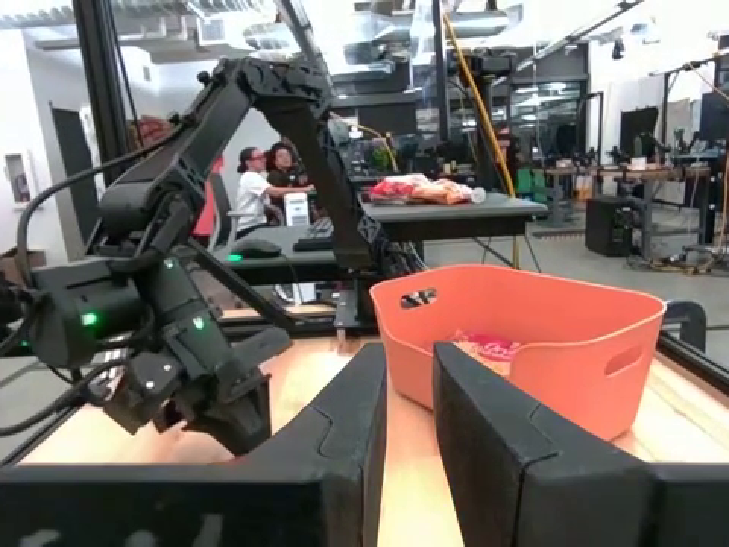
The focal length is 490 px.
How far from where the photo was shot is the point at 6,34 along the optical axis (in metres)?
3.993

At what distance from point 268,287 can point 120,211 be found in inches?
25.86

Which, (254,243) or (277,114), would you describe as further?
(254,243)

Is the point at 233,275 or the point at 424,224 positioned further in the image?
the point at 424,224

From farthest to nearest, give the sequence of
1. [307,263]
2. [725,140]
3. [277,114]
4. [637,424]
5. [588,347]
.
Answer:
[725,140] > [307,263] > [277,114] > [637,424] > [588,347]

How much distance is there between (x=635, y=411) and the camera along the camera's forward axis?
1.509 ft

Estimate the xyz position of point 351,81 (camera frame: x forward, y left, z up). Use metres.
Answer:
(4.936, 0.130, 1.918)

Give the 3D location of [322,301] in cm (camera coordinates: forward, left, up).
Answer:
(91.5, 7.7, -5.2)

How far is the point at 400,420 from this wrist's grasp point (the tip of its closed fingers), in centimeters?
42.4

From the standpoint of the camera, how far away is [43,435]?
20.84 inches

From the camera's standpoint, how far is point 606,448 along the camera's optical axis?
0.061m

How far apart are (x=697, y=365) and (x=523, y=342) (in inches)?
7.45

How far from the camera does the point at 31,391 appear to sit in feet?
8.684

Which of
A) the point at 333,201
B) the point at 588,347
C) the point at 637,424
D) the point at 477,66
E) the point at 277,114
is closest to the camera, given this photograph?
the point at 588,347

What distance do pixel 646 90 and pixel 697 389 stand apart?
5.444m

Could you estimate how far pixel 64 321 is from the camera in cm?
34.8

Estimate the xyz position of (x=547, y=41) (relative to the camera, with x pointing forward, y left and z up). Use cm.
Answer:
(509.7, -189.9, 240.4)

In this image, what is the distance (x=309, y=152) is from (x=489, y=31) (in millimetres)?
5012

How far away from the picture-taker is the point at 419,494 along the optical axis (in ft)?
1.299

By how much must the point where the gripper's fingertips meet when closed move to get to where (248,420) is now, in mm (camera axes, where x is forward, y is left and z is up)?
(307, 109, -105)

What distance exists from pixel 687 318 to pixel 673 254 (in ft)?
13.223

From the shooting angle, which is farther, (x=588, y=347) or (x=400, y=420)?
(x=400, y=420)

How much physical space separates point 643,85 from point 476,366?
5.924 metres

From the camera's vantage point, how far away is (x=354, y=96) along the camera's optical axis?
4917 mm

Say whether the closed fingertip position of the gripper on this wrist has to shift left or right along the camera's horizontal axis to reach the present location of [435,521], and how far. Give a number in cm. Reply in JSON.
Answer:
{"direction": "right", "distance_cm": 4.1}

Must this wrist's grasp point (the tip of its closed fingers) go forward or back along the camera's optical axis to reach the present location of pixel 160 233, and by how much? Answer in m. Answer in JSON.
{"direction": "forward", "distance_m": 0.289}

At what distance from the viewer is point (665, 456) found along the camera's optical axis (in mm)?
415
